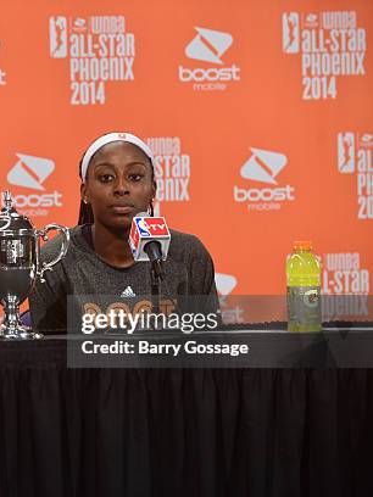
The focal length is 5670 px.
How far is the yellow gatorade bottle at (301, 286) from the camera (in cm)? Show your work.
Edges: (302, 241), (304, 332)
Real span parallel to the image plane: about 22.1 cm
Apparent span = sqrt((304 - 302)^2 + (332 - 241)^2) = 91 px
Distance = focal length * real span / apparent span = 5670 * 22.1 / 91 = 1377.0 cm
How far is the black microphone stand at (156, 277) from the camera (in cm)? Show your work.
Edges: (150, 241), (159, 312)
Real span parallel to the image plane: about 17.5 cm
Apparent span = sqrt((159 - 150)^2 + (312 - 241)^2) = 72 px
Distance = focal length * real span / apparent span = 5670 * 17.5 / 72 = 1378.1 cm
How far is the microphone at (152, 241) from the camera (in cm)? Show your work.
Edges: (152, 215), (152, 278)
Real span parallel to the image plane: about 15.3 cm
Apparent span = 278 - 215 = 63 px
Distance = focal length * real span / apparent span = 5670 * 15.3 / 63 = 1377.0 cm
